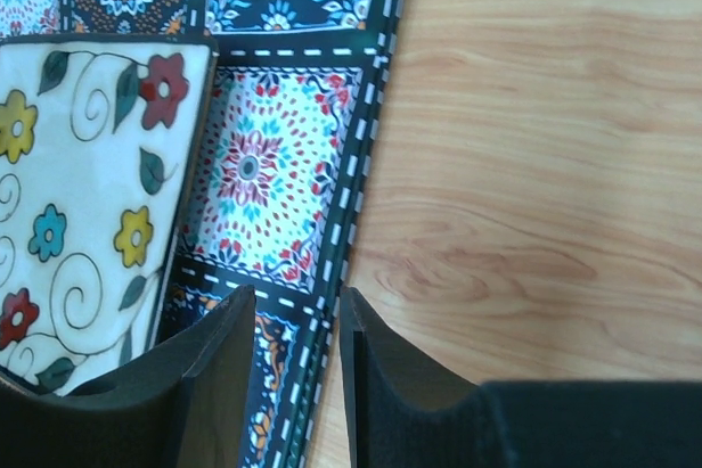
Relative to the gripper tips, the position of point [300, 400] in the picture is lower.
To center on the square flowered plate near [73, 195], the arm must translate left.
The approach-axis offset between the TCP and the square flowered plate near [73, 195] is 0.13 m.
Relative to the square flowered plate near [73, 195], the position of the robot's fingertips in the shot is lower.
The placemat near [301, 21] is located 0.15 m from the end effector's fingertips.
